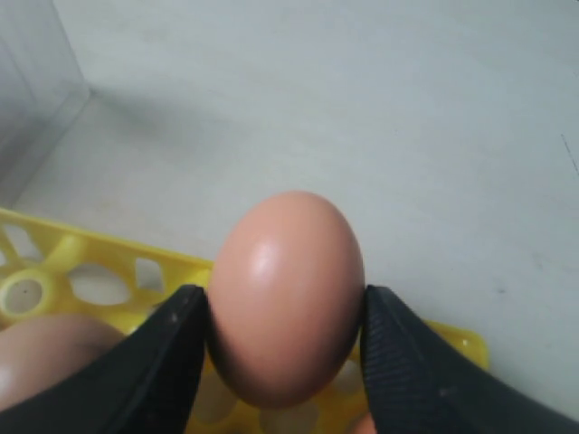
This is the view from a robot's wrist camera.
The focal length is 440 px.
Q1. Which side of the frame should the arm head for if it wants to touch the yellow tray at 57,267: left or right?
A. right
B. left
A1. B

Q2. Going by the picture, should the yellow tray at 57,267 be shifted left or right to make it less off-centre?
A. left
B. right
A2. B

